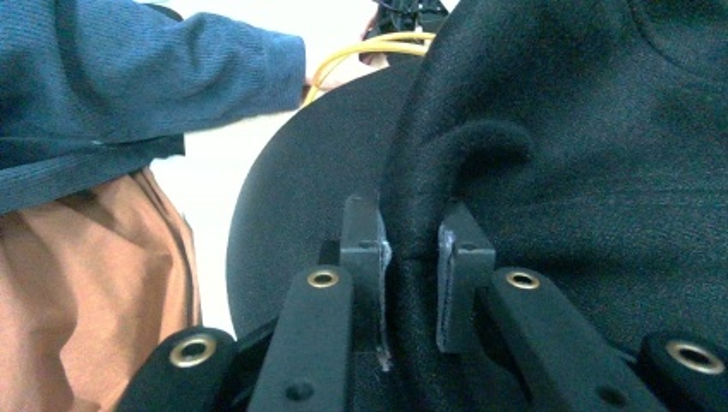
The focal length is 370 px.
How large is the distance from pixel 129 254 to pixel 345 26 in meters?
0.341

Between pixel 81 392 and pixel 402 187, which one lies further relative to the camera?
pixel 81 392

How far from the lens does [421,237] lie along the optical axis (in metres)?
0.091

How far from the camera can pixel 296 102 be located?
1.391ft

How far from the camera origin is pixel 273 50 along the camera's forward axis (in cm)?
38.6

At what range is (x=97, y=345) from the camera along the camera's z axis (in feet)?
1.049

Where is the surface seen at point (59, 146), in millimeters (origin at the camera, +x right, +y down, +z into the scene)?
(-293, -57, 356)

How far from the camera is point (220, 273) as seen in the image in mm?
385

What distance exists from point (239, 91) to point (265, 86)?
2.7 centimetres

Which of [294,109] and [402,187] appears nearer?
[402,187]

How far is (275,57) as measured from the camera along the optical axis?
0.387 meters

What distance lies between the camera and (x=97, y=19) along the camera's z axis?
30.0cm

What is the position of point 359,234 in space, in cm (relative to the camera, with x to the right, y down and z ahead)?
(-0.1, 0.7, 8.6)

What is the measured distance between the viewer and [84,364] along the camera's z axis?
0.313m

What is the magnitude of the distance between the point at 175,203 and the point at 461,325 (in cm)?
40.6

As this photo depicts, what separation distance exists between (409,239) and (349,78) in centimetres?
36.6

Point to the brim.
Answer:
(318, 187)

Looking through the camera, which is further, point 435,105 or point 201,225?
point 201,225
